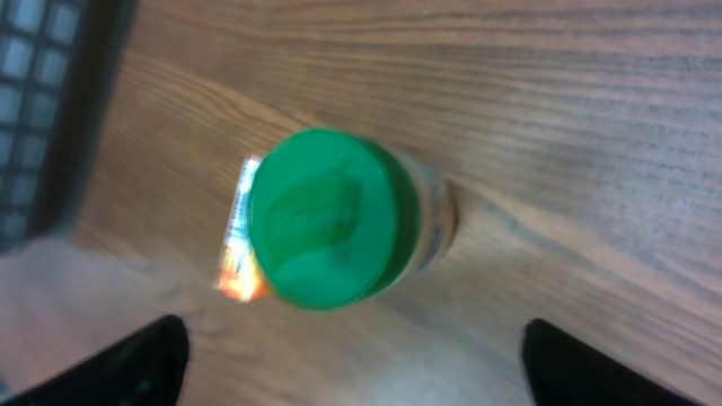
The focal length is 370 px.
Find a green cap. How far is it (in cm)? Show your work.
Pixel: (334, 197)
Opposite edges: (333, 130), (333, 307)
Size in pixels = 307 - 130 = 177 px
Real size ~ 6.1 cm
Distance from the camera = focal length * real size / size in pixels = 370 * 6.1 / 177 = 12.8 cm
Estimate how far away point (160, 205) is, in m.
0.30
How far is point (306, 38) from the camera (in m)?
0.24
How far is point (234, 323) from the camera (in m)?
0.26
